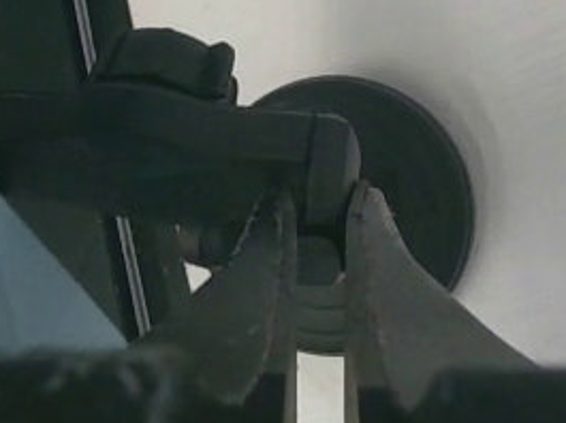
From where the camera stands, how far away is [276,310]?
95 millimetres

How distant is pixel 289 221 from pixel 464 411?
0.310 ft

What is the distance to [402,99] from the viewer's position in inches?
13.41

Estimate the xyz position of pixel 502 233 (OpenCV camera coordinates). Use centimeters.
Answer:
(8.6, 0.9, 32.5)

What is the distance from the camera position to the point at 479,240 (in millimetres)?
329

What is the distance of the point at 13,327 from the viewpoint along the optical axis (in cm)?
13.3

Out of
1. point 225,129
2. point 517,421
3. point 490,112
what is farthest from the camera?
point 490,112

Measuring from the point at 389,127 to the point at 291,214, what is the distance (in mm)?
213

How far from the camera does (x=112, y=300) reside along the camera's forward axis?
1.314 feet

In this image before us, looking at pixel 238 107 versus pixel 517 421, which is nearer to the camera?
pixel 517 421

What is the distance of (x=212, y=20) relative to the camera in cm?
39.4

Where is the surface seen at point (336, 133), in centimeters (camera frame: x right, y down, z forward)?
(0.9, -1.4, 14.4)

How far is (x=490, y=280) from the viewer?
32.6 cm

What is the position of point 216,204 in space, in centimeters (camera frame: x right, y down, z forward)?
(-1.2, -0.2, 15.7)

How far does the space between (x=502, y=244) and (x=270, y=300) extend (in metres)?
0.244

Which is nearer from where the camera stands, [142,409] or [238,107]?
[142,409]

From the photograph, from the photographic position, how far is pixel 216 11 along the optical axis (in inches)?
15.50

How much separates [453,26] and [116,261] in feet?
0.625

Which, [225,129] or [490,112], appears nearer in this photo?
[225,129]

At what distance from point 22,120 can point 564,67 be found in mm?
229

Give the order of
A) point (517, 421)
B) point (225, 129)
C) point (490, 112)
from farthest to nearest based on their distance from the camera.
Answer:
point (490, 112) → point (225, 129) → point (517, 421)

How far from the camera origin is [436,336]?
8.6cm
